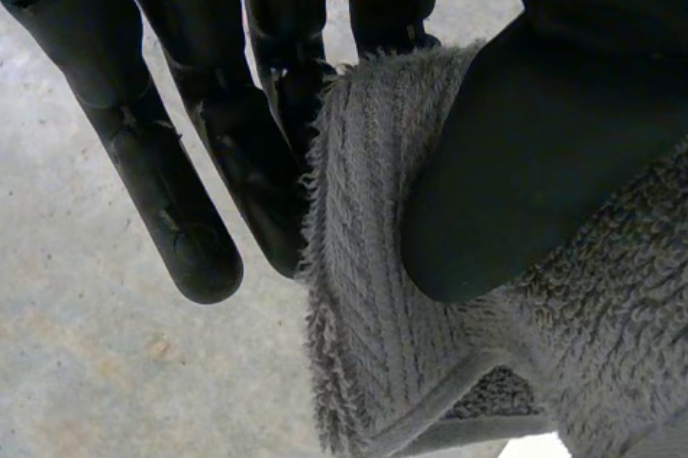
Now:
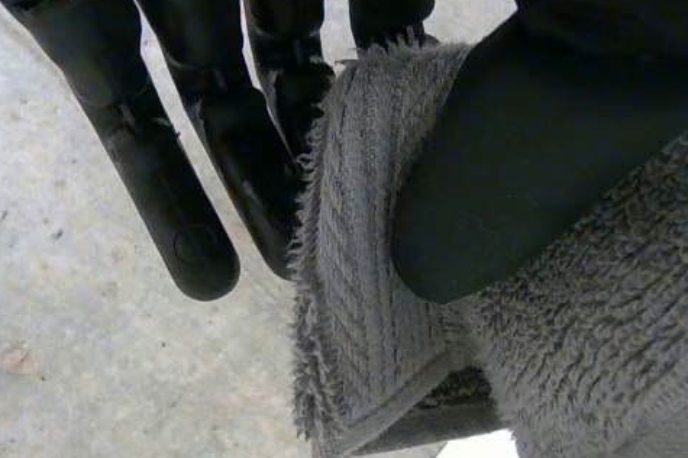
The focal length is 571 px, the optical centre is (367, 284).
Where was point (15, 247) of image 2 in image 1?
[142, 250]
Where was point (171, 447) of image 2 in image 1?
[298, 412]
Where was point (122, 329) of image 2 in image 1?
[243, 314]
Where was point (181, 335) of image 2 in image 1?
[294, 313]
